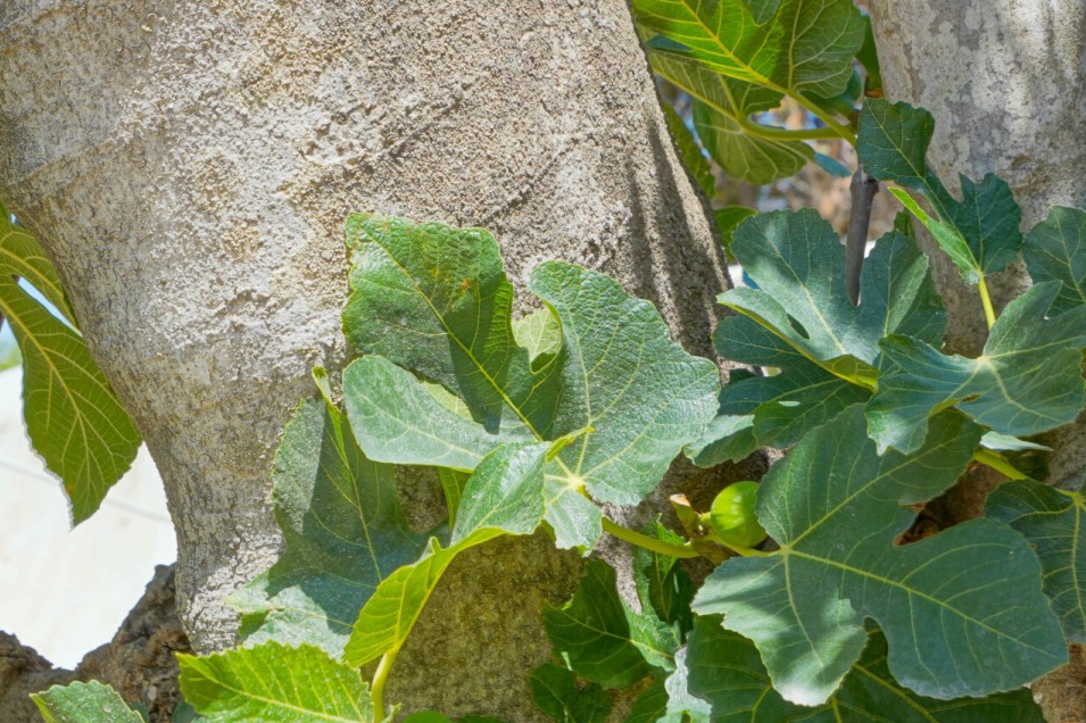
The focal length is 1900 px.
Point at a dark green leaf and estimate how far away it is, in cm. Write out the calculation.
Pixel: (885, 581)
Opposite edges: (759, 515), (1060, 633)
Span in pixels = √((1060 - 759)² + (633 - 515)²) = 323 px
Actual span ≈ 15.0 cm
Distance = focal length · actual span / span in pixels = 1900 · 15.0 / 323 = 88.2 cm
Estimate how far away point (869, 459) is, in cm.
89.0
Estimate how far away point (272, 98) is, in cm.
95.7
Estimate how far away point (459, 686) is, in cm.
98.0
